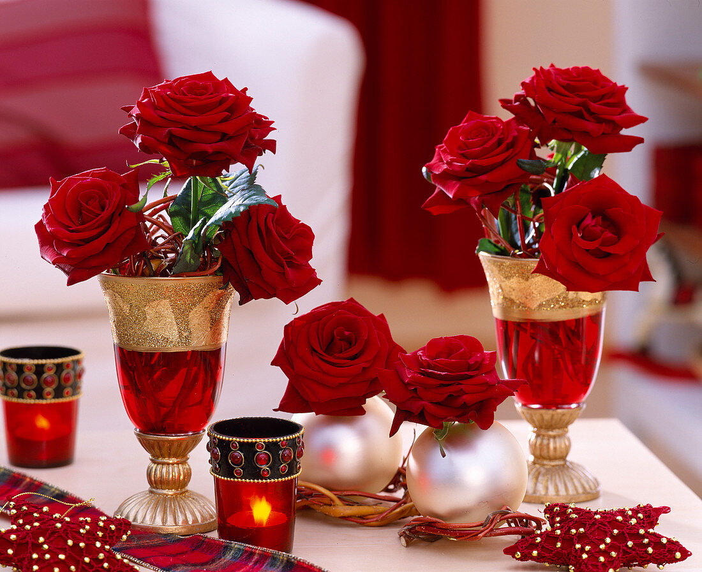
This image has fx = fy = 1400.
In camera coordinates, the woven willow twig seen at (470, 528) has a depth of 0.95 m.
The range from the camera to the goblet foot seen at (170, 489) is 0.99 m.
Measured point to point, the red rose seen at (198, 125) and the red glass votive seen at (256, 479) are 0.23 m apart.
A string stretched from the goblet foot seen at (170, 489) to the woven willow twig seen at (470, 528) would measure 0.22 m.
